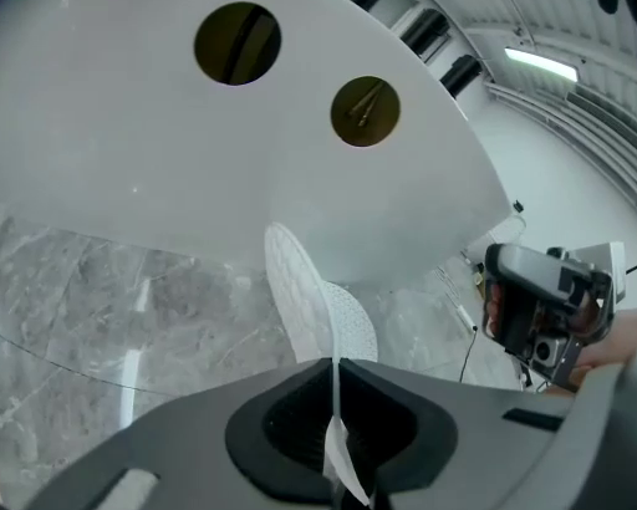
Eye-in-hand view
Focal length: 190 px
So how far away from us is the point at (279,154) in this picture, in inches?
~11.2 in.
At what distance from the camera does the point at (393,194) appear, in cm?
~36.9 cm.
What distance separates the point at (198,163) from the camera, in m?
~0.271 m.
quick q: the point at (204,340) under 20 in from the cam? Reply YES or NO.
YES.
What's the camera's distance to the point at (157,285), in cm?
~36.5 cm.
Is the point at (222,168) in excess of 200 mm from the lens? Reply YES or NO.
YES.
